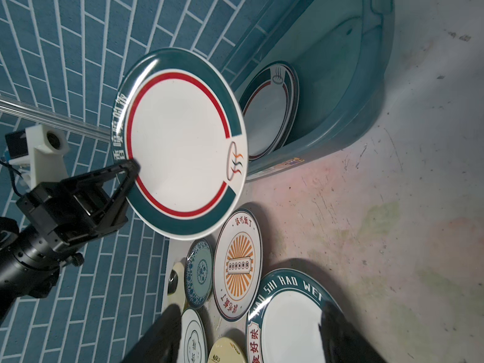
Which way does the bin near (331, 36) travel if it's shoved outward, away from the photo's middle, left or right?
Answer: right
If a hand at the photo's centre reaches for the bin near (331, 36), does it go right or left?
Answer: right
